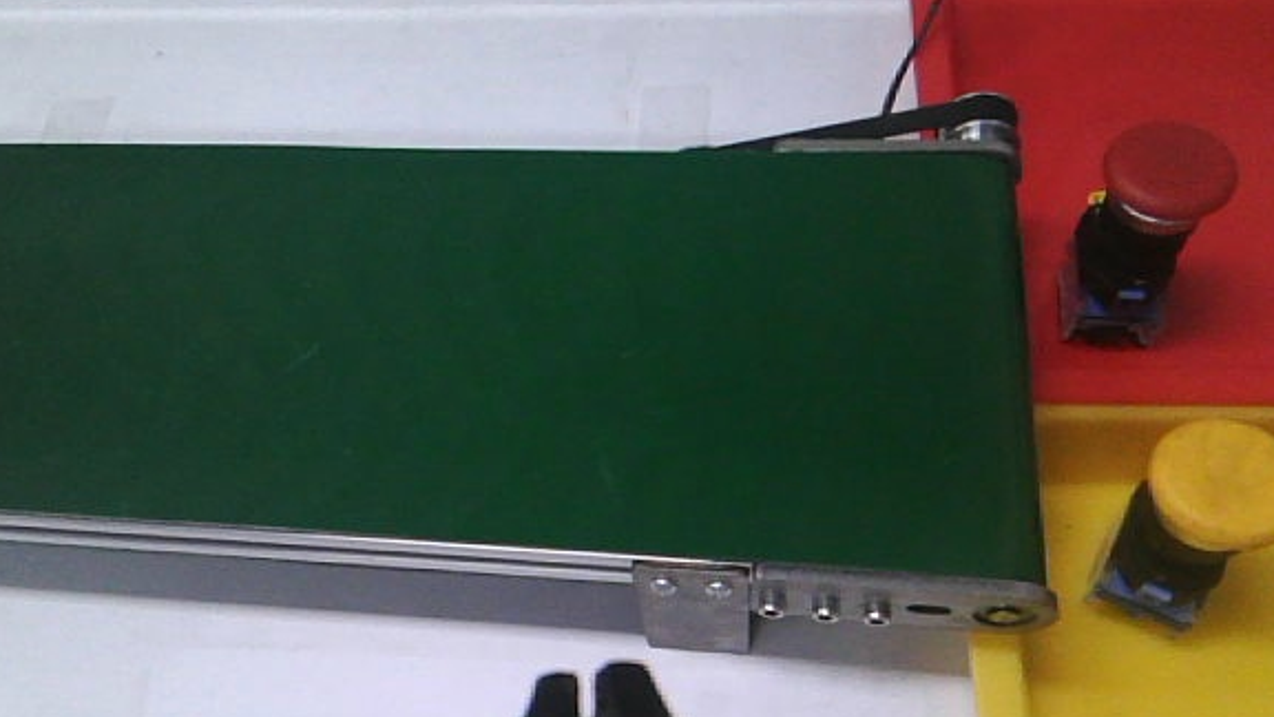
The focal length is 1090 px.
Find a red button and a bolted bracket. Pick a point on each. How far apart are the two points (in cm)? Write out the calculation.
Red button: at (1155, 204), depth ≈ 33.4 cm
Bolted bracket: at (834, 603), depth ≈ 30.5 cm
Difference across the image ≈ 15.6 cm
Depth difference = 33.4 − 30.5 = 2.9 cm
Straight-line distance = √(difference across the image² + depth difference²) = √(15.6² + 2.9²) = 15.9 cm
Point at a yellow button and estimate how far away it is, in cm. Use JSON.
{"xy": [1208, 507], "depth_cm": 28.9}
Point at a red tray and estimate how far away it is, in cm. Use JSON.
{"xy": [1122, 43], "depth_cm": 46.4}
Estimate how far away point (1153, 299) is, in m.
0.37
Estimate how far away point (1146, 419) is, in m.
0.35
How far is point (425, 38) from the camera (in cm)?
51.8
